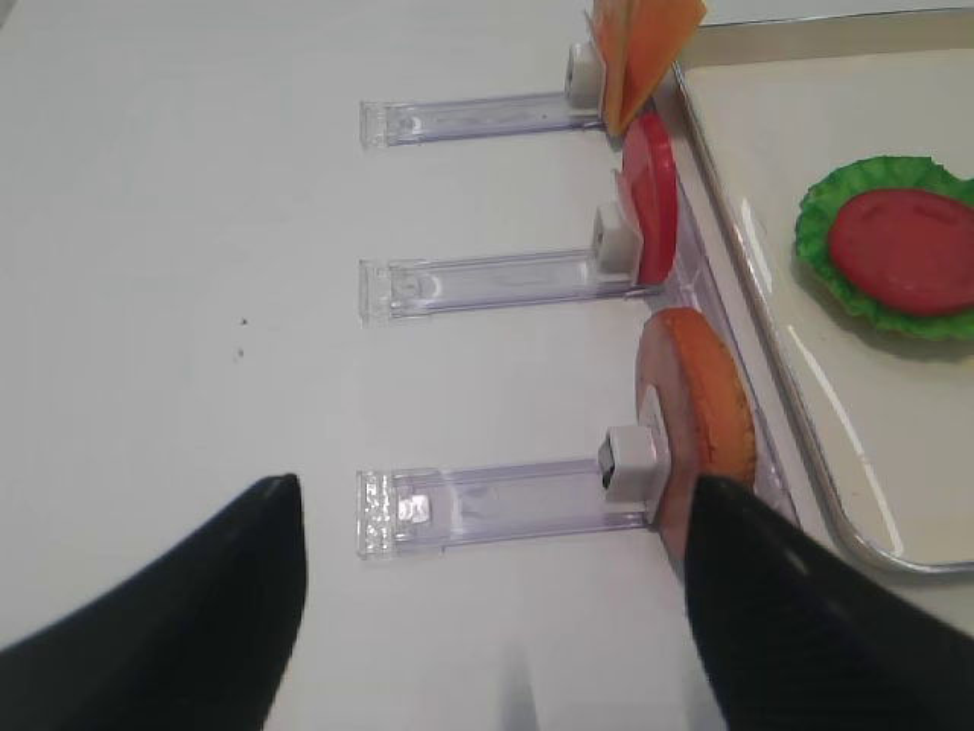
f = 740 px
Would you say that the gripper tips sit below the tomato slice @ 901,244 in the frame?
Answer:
Yes.
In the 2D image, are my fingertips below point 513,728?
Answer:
No.
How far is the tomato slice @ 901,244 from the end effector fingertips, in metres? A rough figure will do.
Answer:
Around 0.33 m.
